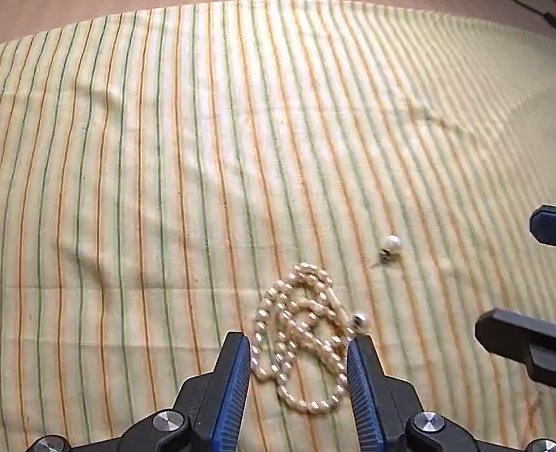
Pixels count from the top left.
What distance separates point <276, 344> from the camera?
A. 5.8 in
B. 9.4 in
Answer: A. 5.8 in
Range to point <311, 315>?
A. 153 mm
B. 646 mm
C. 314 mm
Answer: A. 153 mm
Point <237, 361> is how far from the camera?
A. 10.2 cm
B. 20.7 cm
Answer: A. 10.2 cm
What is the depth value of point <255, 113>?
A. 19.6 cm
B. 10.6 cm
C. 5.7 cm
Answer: A. 19.6 cm
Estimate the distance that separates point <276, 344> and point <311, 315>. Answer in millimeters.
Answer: 18 mm
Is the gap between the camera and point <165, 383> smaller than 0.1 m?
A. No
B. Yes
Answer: A. No
